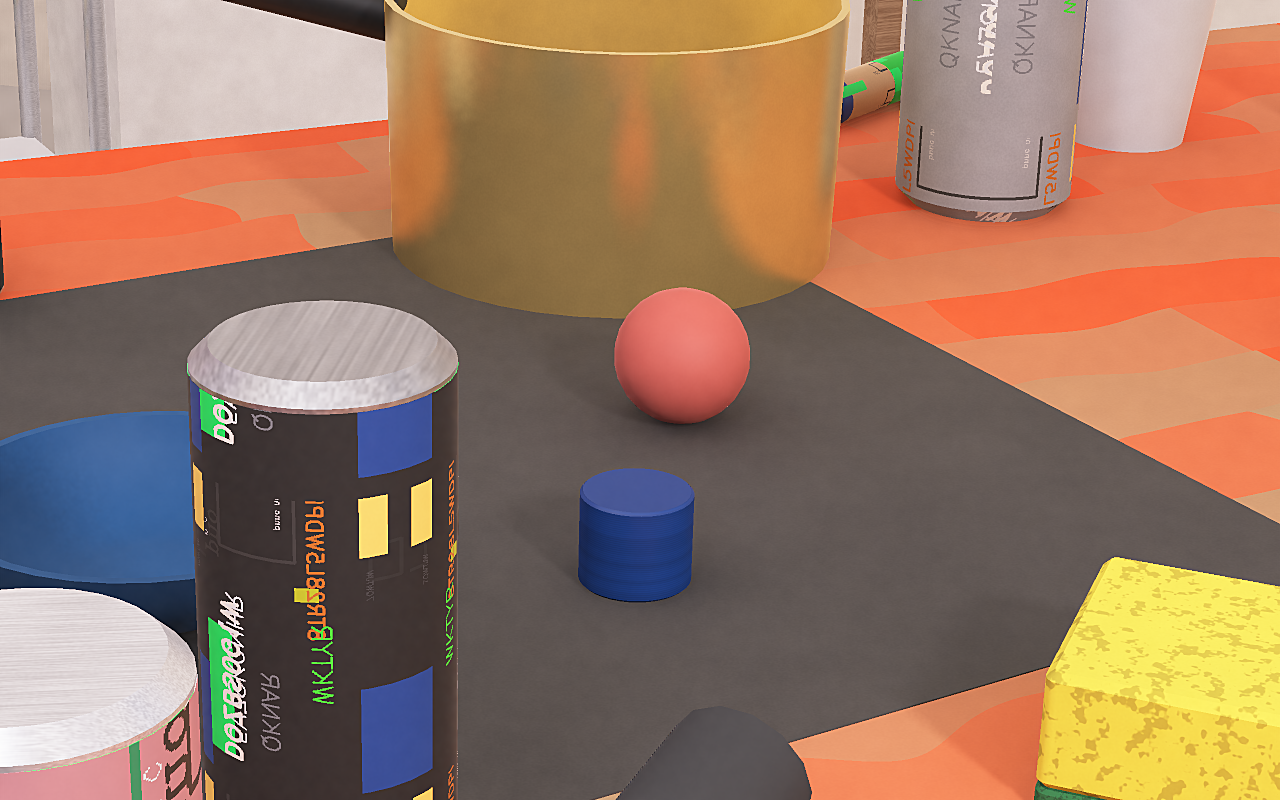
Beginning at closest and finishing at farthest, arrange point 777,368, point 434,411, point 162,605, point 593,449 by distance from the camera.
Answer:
1. point 434,411
2. point 162,605
3. point 593,449
4. point 777,368

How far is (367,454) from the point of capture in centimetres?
49.9

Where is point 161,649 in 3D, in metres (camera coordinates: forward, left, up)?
(0.395, 0.072, -0.037)

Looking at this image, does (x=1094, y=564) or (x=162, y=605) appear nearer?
(x=162, y=605)

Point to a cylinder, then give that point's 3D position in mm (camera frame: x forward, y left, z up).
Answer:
[635, 535], at (705, 1, -36)

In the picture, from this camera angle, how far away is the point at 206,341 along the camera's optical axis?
0.51m

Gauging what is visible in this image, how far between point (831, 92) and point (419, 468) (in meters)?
0.46

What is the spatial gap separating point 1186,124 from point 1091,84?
0.05 meters

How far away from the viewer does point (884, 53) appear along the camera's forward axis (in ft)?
10.08

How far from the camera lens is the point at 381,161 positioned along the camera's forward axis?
1.08 meters

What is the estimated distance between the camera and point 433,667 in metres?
0.53

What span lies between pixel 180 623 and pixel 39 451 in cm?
9.6

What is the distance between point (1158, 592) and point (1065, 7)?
16.10 inches

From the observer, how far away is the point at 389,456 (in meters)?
0.50

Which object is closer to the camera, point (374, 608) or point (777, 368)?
point (374, 608)

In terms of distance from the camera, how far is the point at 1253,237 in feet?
3.36

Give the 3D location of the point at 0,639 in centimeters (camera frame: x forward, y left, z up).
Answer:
(39.7, 9.6, -3.6)

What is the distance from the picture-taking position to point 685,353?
80.6cm
